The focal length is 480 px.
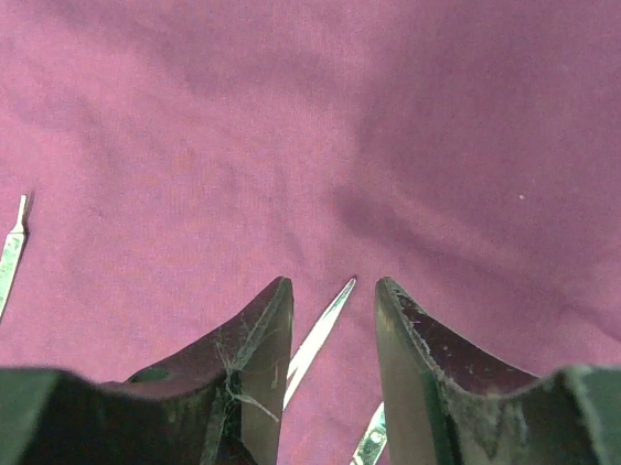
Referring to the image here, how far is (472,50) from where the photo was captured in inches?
7.99

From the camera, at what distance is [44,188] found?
0.25 metres

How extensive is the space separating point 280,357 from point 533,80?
16.4 centimetres

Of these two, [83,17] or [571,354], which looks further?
[83,17]

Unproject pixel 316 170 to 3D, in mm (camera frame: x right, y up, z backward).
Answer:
(3, 29, -223)

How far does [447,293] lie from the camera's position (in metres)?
0.22

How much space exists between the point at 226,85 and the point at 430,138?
0.10 m

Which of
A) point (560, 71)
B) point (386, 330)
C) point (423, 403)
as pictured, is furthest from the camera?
point (560, 71)

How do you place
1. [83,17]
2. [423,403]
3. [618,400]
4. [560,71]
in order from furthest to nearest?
[83,17] → [560,71] → [423,403] → [618,400]

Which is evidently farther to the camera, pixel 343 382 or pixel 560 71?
pixel 343 382

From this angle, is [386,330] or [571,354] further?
[571,354]

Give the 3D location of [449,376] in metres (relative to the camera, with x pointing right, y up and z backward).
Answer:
(0.021, -0.022, -0.072)

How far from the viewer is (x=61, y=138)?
0.24 m

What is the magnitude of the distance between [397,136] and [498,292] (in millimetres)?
85

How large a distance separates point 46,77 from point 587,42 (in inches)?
9.93

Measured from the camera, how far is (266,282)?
234mm

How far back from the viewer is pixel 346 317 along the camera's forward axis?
0.23 meters

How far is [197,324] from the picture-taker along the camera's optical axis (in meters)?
0.24

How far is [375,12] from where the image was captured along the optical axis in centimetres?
20.9

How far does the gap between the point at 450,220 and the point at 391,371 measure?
0.12 m

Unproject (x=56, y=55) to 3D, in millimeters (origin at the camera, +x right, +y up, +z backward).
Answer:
(-124, 87, -239)

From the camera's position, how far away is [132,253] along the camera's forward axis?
0.805 ft

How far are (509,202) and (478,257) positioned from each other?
2.8 cm
